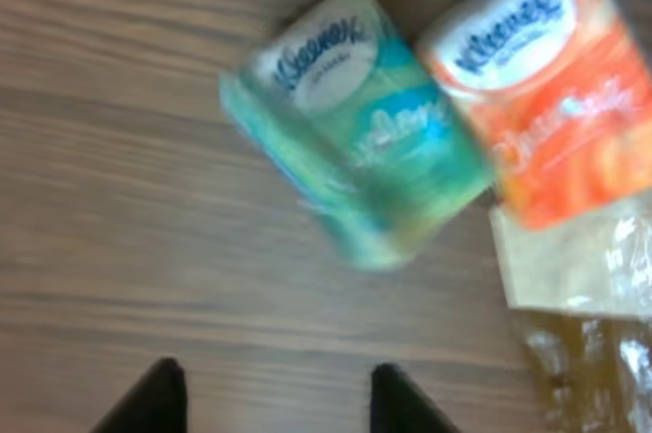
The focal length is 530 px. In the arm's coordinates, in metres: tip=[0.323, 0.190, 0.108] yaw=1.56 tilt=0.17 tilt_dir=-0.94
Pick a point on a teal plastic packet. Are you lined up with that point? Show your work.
Teal plastic packet: pixel (334, 100)
Going straight down, the gripper lands at: (328, 177)
Offset right in the image: about 0.001 m
Offset up in the image: about 0.024 m
Image right, in the arm's axes = (cos(yaw), sin(yaw)) = (cos(1.56), sin(1.56)) = (0.011, 1.000)
Image up, in the arm's axes = (-sin(yaw), cos(yaw)) = (-1.000, 0.011)
Move = offset right * image right + offset up * image up = 0.001 * (0.011, 1.000) + 0.024 * (-1.000, 0.011) = (-0.024, 0.001) m
Goal = tip + move = (0.323, 0.190) + (-0.024, 0.001) = (0.299, 0.191) m
Length of the move = sqrt((-0.024)^2 + 0.001^2) = 0.024 m
Lined up (within 0.02 m)? 0.024 >= 0.02, so no
